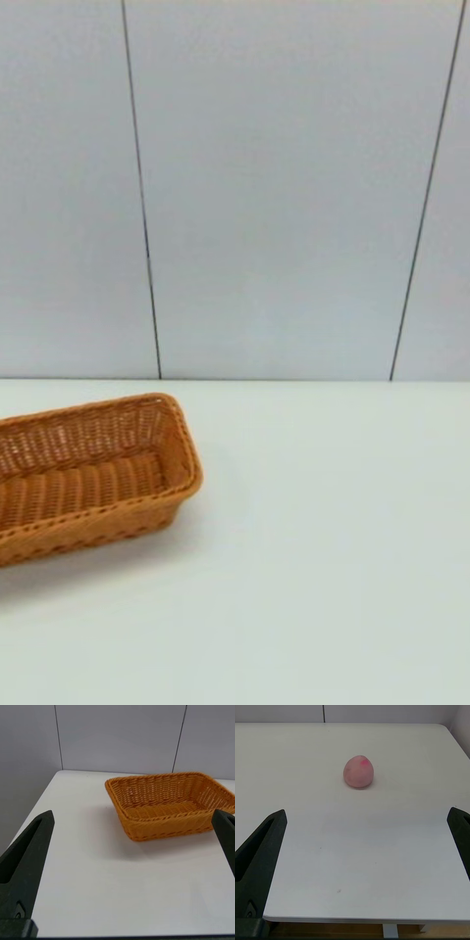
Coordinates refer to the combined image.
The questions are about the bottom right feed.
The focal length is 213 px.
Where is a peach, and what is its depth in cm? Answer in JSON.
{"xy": [358, 772], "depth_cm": 39.0}
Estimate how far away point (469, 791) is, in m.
0.392
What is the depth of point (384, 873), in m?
0.279
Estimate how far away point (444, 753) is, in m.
0.494
